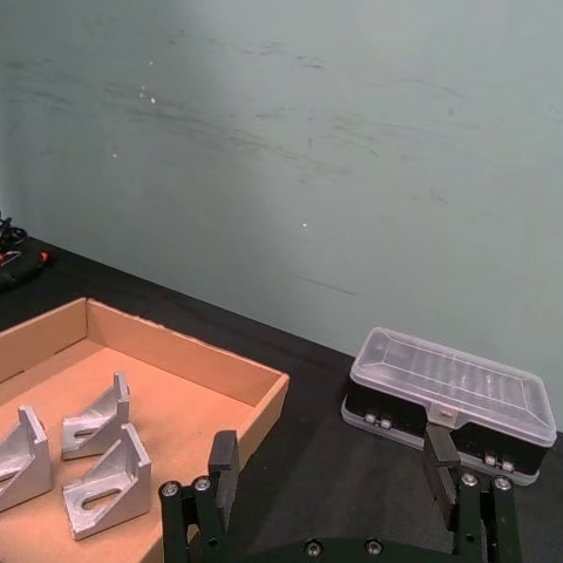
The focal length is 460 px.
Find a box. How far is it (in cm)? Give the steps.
Location: (411, 381)
Opposite edges: (351, 372), (555, 438)
Size in pixels = √((555 − 351)² + (438 − 372)²) = 214 px
Real size ≈ 15.3 cm
Distance = focal length × real size / size in pixels = 460 × 15.3 / 214 = 32.9 cm
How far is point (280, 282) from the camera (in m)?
0.804
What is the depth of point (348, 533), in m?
0.283
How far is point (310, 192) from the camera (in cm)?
73.3
